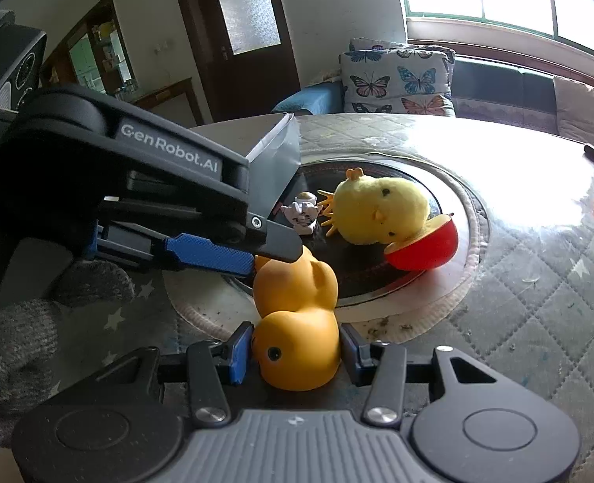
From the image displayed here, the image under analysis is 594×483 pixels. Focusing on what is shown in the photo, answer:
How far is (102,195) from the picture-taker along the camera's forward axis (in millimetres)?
76

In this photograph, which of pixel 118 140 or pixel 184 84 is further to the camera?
pixel 184 84

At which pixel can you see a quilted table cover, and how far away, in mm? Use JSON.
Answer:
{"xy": [531, 301], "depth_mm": 152}

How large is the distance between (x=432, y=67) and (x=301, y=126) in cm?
118.3

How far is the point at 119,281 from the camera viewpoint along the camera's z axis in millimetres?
94

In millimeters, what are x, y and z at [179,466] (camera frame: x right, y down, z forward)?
(-21, 39, 37)

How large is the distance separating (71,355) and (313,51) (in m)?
2.025

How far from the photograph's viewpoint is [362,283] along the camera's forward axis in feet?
0.671

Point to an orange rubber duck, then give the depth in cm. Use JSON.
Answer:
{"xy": [296, 294], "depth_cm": 13.7}

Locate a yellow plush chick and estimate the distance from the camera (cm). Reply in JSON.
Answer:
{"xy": [378, 209], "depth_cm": 18.9}

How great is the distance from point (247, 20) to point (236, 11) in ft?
0.451

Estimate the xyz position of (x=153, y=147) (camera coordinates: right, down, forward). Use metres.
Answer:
(-0.040, -0.027, 0.072)

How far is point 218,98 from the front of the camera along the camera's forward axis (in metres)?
2.190

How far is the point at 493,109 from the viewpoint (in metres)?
1.271

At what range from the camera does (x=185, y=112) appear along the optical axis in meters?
2.283

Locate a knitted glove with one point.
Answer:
[22, 333]

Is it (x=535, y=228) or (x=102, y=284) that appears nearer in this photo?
(x=102, y=284)

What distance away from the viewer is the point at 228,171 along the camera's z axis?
0.093 meters

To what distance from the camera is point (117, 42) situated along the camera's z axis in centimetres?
212.7

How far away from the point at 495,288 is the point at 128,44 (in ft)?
10.261

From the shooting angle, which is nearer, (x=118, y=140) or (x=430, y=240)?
(x=118, y=140)

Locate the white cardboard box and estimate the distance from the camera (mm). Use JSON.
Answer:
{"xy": [279, 144], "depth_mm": 294}

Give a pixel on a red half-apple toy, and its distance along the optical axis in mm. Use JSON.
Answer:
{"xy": [425, 250], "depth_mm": 175}
